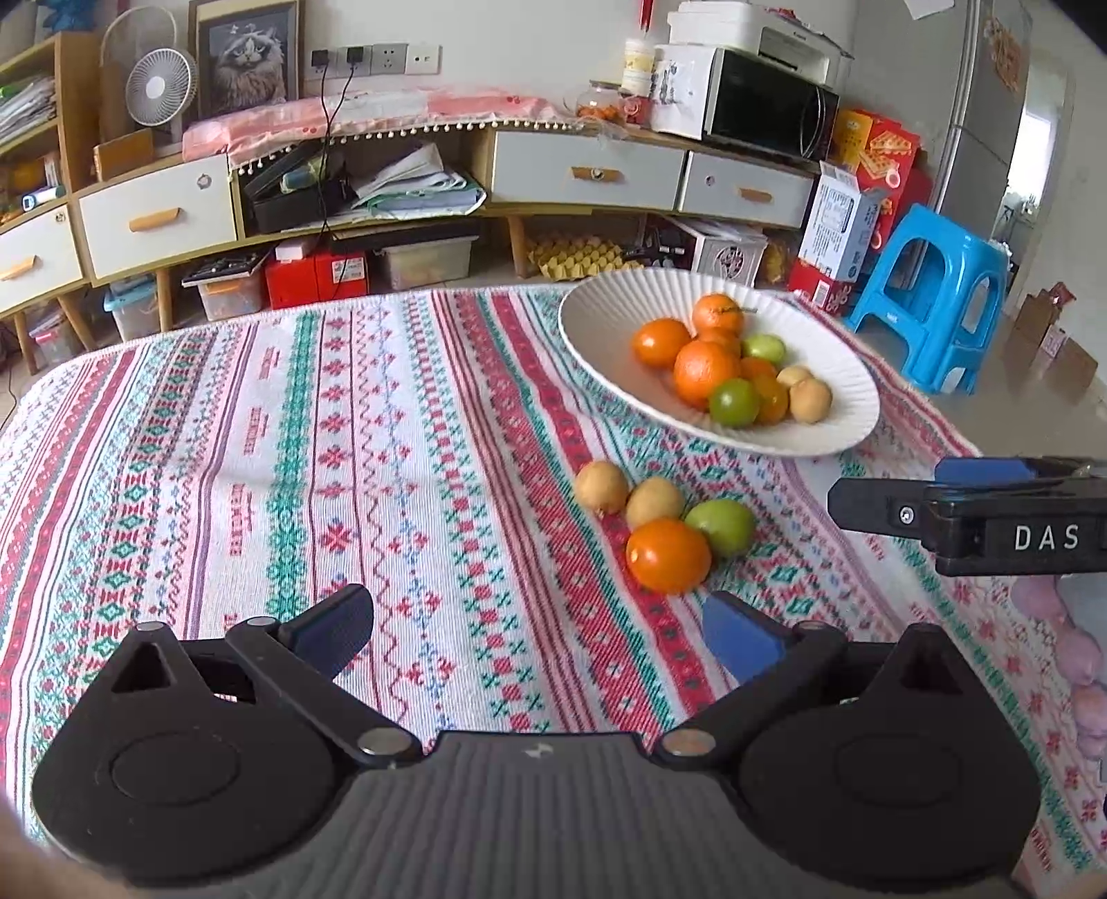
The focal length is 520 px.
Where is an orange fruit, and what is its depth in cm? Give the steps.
Pixel: (666, 554)
Edge pixels: (668, 518), (668, 594)
Size in the image = 594 - 518 = 76 px
Actual size ≈ 3.1 cm
Distance from the camera = focal length * actual size / size in the image = 520 * 3.1 / 76 = 21.2 cm
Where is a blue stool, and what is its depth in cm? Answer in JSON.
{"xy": [935, 344], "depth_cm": 101.7}
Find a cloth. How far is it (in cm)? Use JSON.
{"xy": [198, 478], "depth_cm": 22.2}
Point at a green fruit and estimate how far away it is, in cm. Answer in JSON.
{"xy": [728, 525], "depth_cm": 21.7}
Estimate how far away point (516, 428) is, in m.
0.276
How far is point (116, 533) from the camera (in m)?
0.196
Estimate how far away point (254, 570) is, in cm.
19.6
